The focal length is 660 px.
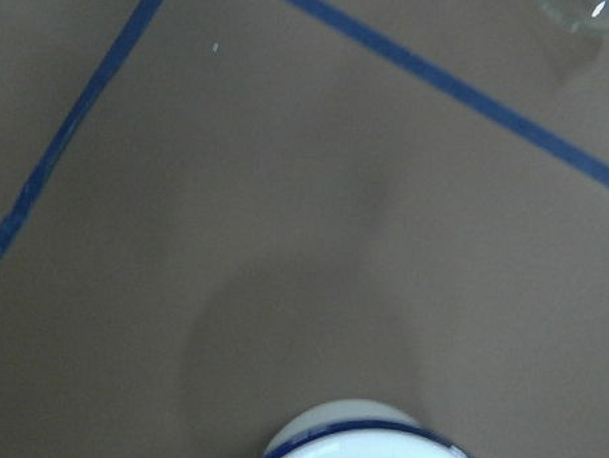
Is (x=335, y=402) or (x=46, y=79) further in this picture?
(x=46, y=79)

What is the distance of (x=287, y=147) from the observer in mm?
334

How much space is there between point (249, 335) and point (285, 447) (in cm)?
10.7

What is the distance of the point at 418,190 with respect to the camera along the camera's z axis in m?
0.325

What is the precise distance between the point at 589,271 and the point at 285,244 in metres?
0.152

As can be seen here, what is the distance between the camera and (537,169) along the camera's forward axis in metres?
0.321

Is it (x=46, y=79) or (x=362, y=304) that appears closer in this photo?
(x=362, y=304)

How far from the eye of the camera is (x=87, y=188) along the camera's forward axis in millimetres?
340

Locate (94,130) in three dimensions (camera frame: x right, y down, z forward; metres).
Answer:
(-0.103, -0.049, 0.343)

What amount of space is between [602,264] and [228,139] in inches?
7.80

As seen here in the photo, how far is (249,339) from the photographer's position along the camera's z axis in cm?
32.3

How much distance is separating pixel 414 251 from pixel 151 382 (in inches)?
5.57

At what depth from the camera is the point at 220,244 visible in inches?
13.01

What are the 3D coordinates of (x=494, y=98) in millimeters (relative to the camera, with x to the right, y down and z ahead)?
(97, -67, 328)

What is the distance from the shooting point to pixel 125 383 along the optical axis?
0.325m

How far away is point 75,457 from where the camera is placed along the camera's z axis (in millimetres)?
322

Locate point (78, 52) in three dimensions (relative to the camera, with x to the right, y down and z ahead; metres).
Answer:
(-0.112, -0.088, 0.349)

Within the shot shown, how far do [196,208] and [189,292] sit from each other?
4.2 centimetres

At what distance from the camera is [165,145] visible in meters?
0.339

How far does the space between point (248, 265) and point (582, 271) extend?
6.55 inches

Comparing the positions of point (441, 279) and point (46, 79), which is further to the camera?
point (46, 79)
